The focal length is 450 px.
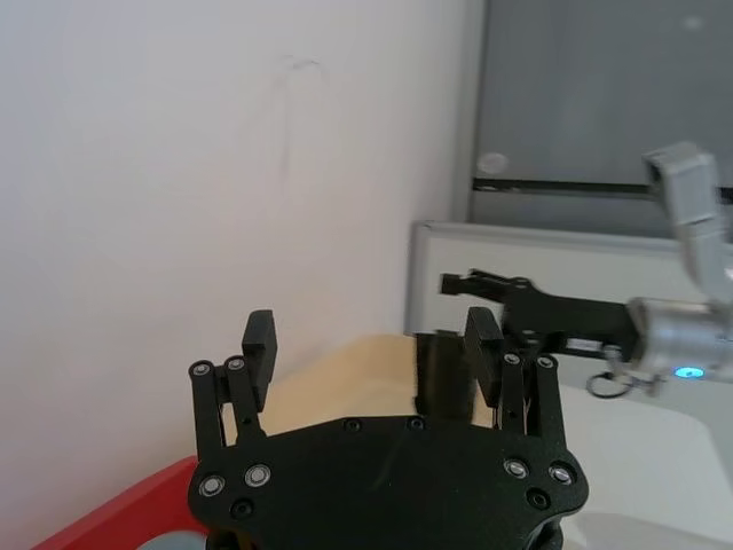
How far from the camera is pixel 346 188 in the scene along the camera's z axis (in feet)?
2.245

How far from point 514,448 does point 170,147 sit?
40.2cm

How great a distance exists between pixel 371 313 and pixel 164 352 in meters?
0.436

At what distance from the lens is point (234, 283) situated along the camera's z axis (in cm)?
50.2

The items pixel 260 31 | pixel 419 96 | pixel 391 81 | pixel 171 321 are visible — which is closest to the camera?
pixel 171 321

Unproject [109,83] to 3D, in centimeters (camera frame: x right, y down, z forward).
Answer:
(-20.2, -15.5, 35.1)

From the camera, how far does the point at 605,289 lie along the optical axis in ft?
2.625

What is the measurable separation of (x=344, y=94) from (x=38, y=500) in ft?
1.865

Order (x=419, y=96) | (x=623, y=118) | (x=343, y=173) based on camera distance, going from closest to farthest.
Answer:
(x=343, y=173)
(x=419, y=96)
(x=623, y=118)

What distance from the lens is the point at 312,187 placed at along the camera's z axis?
0.609m

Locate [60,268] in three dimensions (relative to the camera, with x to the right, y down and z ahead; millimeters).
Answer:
(-229, -9, 334)

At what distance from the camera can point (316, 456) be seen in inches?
4.12

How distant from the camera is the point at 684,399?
0.769 m

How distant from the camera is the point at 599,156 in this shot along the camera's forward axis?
3.252 ft

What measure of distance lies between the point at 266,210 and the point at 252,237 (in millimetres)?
39

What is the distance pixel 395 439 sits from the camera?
0.109 metres

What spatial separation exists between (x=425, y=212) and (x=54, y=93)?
2.400 feet

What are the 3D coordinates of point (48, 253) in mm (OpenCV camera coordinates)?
(-232, -19, 326)

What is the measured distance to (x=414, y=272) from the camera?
3.106 feet

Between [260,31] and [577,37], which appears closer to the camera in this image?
[260,31]

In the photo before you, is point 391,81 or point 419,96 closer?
point 391,81

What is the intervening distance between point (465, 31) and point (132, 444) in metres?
1.030

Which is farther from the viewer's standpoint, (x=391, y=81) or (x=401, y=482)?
(x=391, y=81)
